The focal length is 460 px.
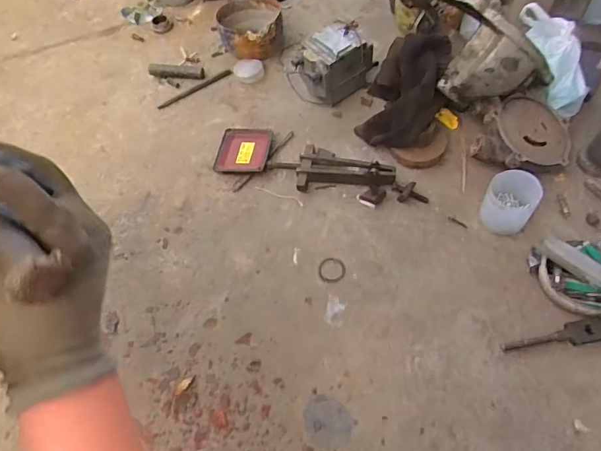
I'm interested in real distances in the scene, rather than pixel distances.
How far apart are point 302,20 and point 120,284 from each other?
85.0cm

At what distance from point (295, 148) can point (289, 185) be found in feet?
0.349

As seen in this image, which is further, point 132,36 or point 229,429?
point 132,36

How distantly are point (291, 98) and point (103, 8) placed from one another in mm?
723

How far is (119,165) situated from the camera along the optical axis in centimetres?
107.9

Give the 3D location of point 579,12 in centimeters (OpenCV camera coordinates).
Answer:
(70.7, -53.8, 115.8)

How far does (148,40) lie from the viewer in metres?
1.274

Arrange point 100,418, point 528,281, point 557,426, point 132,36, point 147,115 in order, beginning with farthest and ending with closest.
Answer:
point 132,36 > point 147,115 > point 528,281 > point 557,426 > point 100,418

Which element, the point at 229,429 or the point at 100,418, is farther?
the point at 229,429

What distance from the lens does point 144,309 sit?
2.897ft

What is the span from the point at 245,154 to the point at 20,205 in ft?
2.627

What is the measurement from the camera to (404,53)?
933mm

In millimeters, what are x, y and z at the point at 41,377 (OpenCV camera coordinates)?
(-151, 88, 268)

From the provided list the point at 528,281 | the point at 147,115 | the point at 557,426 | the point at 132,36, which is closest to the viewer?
the point at 557,426

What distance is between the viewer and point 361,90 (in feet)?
3.681

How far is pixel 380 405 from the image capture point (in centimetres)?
77.8

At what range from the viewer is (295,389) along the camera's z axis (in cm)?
79.3

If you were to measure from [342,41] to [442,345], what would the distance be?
67.2cm

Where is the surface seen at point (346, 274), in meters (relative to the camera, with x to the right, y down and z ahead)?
(0.090, 0.095, 0.898)

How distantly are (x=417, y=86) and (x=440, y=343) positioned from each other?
49.2cm

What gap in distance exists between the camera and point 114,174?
1065 mm

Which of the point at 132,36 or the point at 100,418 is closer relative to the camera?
the point at 100,418

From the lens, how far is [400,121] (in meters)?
0.932
